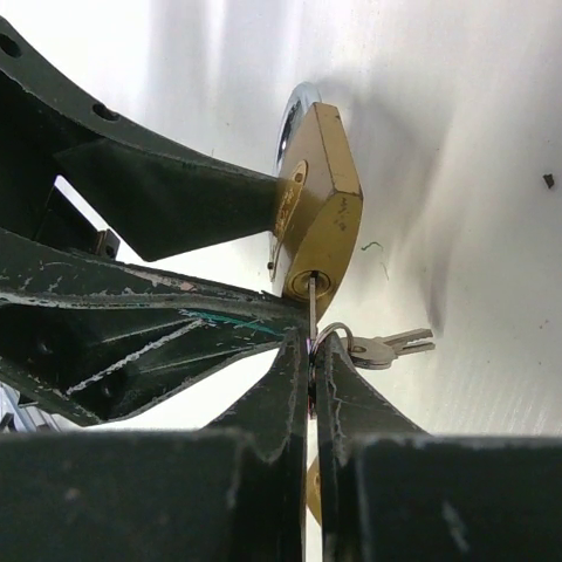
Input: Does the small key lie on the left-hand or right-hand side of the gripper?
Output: Right
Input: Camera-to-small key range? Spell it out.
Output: Sixteen centimetres
